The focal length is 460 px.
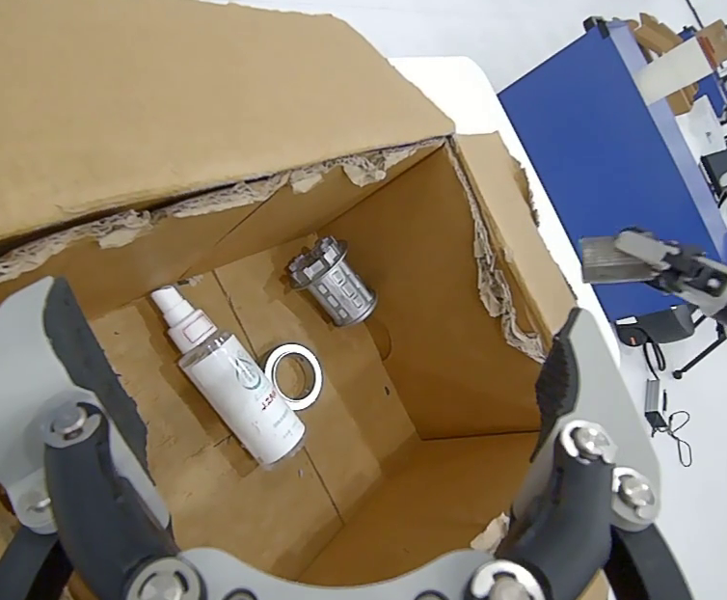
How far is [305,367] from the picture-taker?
36.5 cm

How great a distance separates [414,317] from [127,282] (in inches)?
9.00

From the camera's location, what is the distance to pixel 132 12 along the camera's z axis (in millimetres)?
194

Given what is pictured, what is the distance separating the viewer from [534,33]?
127.38 inches

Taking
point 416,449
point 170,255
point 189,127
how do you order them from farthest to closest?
point 416,449, point 170,255, point 189,127

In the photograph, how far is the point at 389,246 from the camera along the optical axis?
1.232ft

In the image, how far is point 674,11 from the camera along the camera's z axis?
18.491 ft

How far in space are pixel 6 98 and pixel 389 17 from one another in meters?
2.245

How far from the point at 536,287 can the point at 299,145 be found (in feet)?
0.686

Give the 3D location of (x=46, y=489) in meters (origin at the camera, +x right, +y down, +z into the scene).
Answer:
(-0.051, 0.031, 0.070)

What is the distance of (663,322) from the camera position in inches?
103.24

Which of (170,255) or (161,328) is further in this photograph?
(161,328)

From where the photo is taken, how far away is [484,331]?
13.70 inches

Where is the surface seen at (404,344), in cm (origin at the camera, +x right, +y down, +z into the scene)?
(3.5, 3.9, 40.5)

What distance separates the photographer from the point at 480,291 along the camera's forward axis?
333 mm

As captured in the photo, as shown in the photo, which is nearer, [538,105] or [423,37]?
[538,105]

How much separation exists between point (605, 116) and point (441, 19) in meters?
1.742

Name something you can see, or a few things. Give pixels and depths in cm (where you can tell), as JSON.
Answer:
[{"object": "ribbed metal cylinder", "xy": [335, 289], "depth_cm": 36.3}, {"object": "white spray bottle", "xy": [229, 378], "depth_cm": 28.6}, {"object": "flat metal ring", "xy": [294, 373]}]
